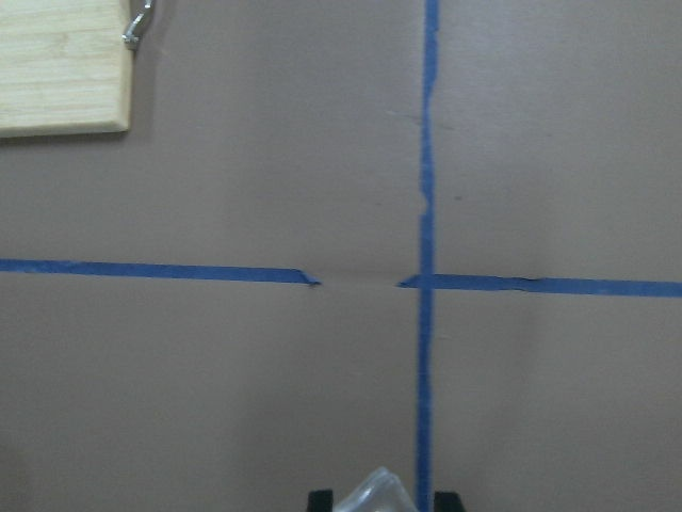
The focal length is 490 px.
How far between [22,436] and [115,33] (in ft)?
1.01

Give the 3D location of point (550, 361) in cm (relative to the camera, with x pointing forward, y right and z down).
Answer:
(31.9, 13.5, 6.9)

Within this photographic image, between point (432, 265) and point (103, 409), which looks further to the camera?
point (103, 409)

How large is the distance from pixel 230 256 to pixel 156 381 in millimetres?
104

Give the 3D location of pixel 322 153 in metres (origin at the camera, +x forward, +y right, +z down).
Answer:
(0.352, -0.014, -0.073)

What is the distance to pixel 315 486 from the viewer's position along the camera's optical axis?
331 mm

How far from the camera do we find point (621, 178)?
12.75 inches

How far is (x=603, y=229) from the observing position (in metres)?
0.32

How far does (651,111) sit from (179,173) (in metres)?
0.33

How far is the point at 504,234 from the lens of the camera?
1.084 feet

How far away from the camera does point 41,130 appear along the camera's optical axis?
372 millimetres

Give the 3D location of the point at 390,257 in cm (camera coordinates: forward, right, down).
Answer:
(33.9, 3.3, 0.2)

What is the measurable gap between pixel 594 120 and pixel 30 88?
1.343 ft

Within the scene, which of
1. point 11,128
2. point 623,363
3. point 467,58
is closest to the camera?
point 623,363

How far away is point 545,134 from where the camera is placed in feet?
1.09

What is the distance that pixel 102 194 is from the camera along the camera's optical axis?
372mm

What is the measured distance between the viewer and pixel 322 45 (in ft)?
1.18

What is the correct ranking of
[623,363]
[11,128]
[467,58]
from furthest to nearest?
[11,128] → [467,58] → [623,363]

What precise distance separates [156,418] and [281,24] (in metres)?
0.30

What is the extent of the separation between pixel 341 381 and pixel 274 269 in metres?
0.09

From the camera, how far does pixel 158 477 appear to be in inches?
13.64

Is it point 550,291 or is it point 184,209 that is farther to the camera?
point 184,209

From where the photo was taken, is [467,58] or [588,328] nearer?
[588,328]
